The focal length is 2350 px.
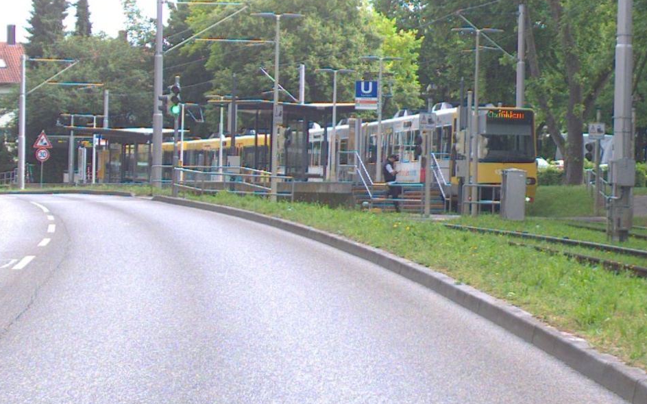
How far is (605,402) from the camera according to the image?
13398 mm

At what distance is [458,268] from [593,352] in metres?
9.66

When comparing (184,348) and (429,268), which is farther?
(429,268)

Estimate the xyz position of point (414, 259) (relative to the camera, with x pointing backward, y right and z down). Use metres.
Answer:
(-26.78, 1.04, 0.65)

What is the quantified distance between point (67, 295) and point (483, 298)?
439 cm

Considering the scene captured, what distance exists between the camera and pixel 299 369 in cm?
1539

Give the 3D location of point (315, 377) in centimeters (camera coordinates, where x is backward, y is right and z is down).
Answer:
(-1492, -5, 111)

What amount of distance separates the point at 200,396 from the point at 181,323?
545cm

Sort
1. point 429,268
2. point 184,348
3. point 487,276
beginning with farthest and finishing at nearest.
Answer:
point 429,268, point 487,276, point 184,348

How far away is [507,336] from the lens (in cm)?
1790

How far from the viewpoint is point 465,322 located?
19.2 meters

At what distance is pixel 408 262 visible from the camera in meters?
27.4

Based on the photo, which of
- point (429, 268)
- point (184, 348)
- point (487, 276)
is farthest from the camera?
point (429, 268)

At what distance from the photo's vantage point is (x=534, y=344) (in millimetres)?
17174

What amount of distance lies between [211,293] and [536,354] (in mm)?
7230

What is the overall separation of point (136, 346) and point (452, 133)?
45862mm

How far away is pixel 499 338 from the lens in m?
17.7

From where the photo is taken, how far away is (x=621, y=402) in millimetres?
13401

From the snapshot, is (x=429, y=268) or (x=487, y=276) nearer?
(x=487, y=276)

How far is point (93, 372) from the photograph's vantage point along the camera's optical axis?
50.3ft

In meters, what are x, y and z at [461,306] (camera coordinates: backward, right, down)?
(-20.95, 1.23, 0.93)

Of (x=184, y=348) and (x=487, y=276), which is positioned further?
(x=487, y=276)

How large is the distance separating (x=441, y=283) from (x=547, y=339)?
674 cm
